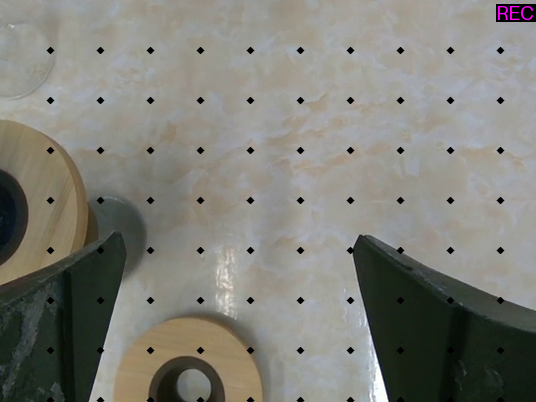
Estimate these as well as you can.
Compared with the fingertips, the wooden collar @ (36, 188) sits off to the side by 12 centimetres left.
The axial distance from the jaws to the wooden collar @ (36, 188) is 6 centimetres.
